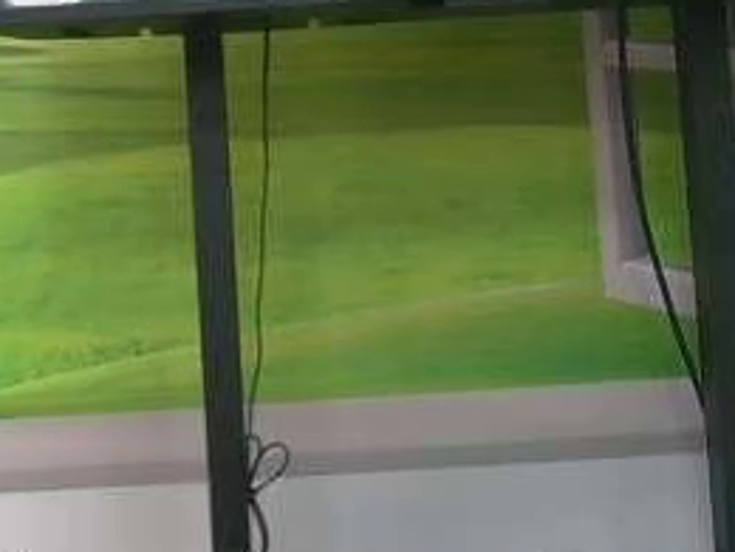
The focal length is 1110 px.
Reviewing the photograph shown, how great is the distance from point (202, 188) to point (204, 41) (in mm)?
148

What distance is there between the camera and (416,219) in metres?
1.263

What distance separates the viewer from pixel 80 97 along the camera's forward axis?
1254mm

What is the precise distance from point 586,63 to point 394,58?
214 millimetres

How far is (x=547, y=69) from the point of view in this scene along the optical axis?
1.286 metres

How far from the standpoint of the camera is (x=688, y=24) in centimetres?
118.0

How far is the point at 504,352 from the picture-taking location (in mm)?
1257

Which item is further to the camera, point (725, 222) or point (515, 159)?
point (515, 159)

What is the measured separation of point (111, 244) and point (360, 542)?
437 millimetres

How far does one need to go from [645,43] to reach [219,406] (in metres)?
0.629

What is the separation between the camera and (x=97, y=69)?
49.52 inches

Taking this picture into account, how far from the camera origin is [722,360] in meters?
1.156

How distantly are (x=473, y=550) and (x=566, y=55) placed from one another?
22.16 inches

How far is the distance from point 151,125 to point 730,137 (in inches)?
24.22

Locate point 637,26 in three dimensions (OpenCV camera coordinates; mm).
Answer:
(296, -276, 1293)

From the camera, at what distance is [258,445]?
1.233 m

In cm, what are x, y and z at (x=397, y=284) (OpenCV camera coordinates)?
(3.0, 1.1, 125.6)

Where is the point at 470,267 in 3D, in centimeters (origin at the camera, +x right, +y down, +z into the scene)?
(11.1, -0.8, 126.3)

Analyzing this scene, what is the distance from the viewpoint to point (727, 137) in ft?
3.834
